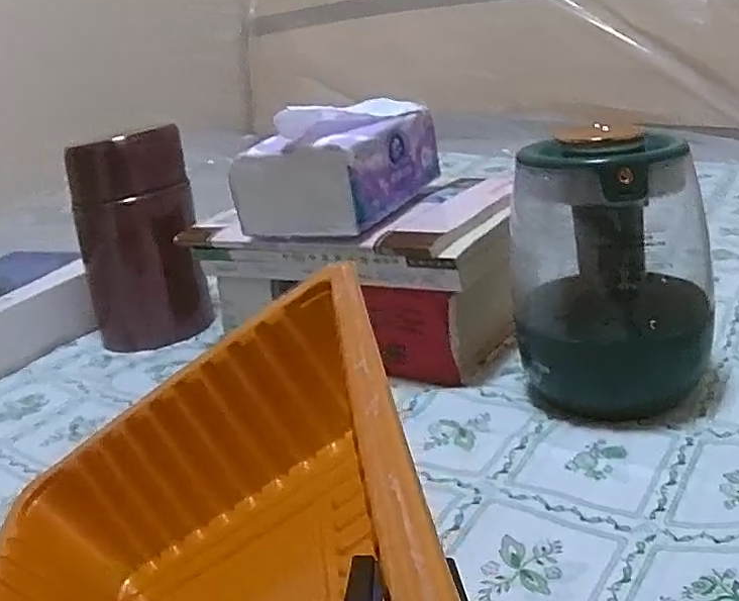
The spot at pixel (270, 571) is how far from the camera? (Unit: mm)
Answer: About 256 millimeters.
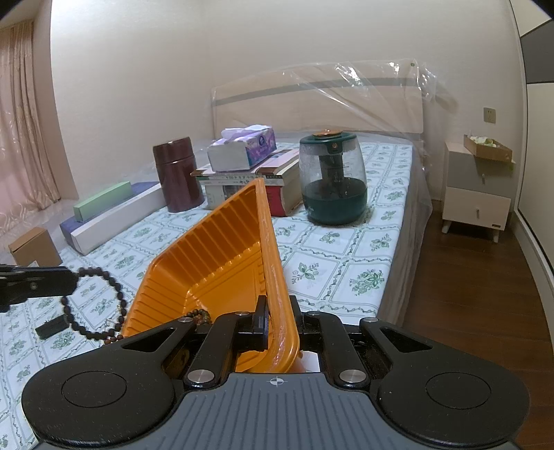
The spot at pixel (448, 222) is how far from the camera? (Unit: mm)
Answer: About 1223 millimeters.
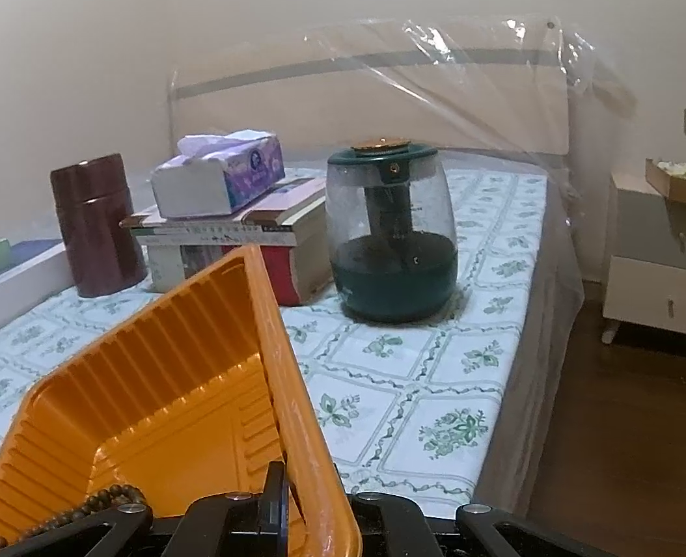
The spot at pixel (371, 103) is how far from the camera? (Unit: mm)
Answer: About 1602 millimeters.
